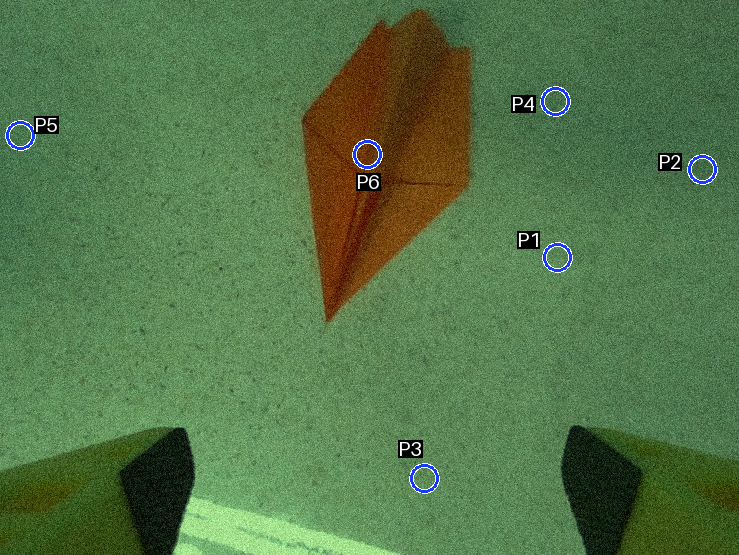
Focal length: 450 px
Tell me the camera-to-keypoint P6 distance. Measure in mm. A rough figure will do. 281 mm
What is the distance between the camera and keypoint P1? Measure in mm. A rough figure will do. 301 mm
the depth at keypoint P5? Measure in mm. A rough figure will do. 313 mm
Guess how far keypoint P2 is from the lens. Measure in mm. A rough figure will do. 304 mm
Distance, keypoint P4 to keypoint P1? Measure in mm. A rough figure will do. 108 mm
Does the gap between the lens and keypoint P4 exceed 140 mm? Yes
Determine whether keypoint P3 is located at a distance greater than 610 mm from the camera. No
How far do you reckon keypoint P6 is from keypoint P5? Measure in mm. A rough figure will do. 247 mm
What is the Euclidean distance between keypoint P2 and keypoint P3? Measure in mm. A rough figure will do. 279 mm
